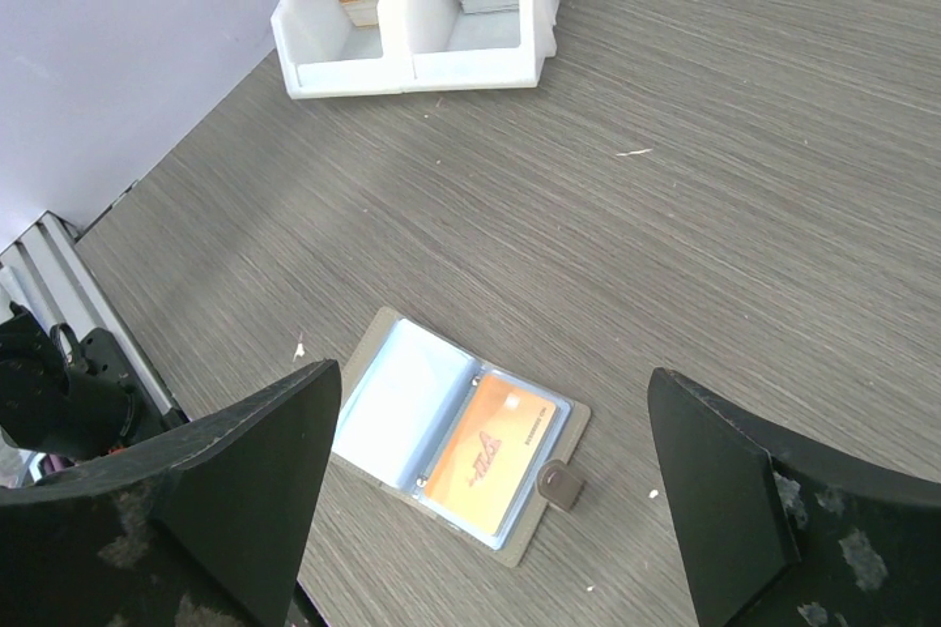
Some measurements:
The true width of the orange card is 5 centimetres.
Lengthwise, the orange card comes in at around 9 centimetres.
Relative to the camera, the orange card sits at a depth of 34 centimetres.
